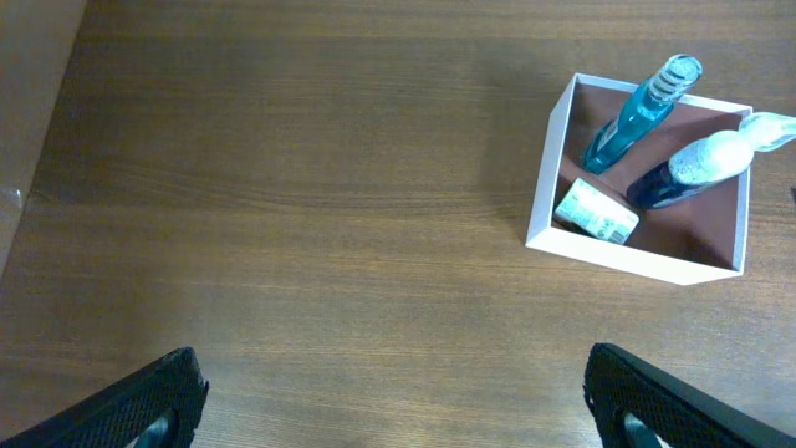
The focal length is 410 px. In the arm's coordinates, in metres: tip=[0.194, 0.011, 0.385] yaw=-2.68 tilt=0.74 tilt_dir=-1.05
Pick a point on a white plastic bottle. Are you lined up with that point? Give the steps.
White plastic bottle: at (714, 159)
Spot straight below the gripper: (415, 348)
Error right in the image: about 0.296 m
Error up in the image: about 0.179 m
Image right, in the arm's axes = (cos(yaw), sin(yaw)) = (cos(-2.68), sin(-2.68)) = (-0.895, -0.445)
Image up, in the arm's axes = (-sin(yaw), cos(yaw)) = (0.445, -0.895)
Move = error right * image right + error up * image up = 0.296 * (-0.895, -0.445) + 0.179 * (0.445, -0.895) = (-0.185, -0.292) m
New position = tip + move = (0.194, 0.011) + (-0.185, -0.292) = (0.009, -0.281) m
Length of the move = sqrt((-0.185)^2 + (-0.292)^2) = 0.346 m
Lined up (within 0.02 m)? 0.346 >= 0.02, so no
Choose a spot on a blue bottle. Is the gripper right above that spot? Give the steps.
Blue bottle: at (648, 107)
Spot straight below the gripper: (415, 348)
Error right in the image: about 0.234 m
Error up in the image: about 0.231 m
Image right, in the arm's axes = (cos(yaw), sin(yaw)) = (cos(-2.68), sin(-2.68)) = (-0.895, -0.445)
Image up, in the arm's axes = (-sin(yaw), cos(yaw)) = (0.445, -0.895)
Move = error right * image right + error up * image up = 0.234 * (-0.895, -0.445) + 0.231 * (0.445, -0.895) = (-0.107, -0.311) m
New position = tip + move = (0.194, 0.011) + (-0.107, -0.311) = (0.087, -0.300) m
Length of the move = sqrt((-0.107)^2 + (-0.311)^2) = 0.329 m
Lined up (within 0.02 m)? 0.329 >= 0.02, so no
